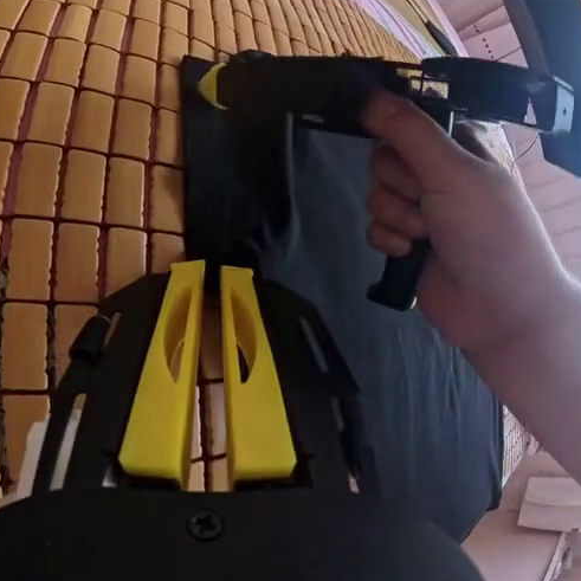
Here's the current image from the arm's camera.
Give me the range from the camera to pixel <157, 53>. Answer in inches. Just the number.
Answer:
6.7
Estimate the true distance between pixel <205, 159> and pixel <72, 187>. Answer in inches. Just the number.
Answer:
3.1
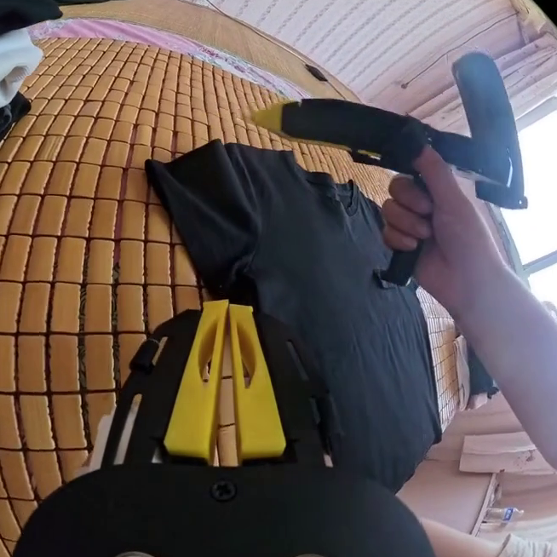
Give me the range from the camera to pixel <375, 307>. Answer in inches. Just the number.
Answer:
14.6
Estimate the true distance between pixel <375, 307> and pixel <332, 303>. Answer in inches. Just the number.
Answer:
4.5
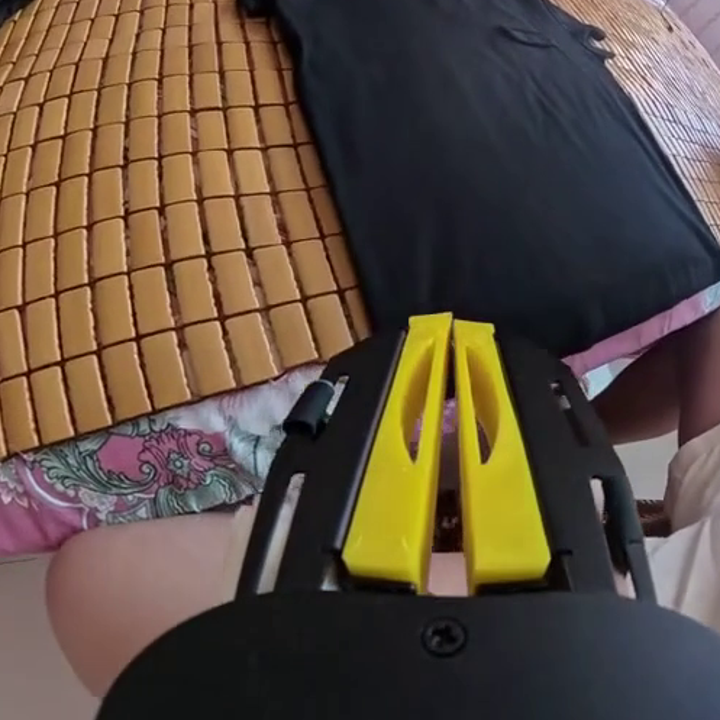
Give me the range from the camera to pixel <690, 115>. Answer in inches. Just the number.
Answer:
18.7
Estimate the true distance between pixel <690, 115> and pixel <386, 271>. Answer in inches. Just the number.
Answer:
28.1
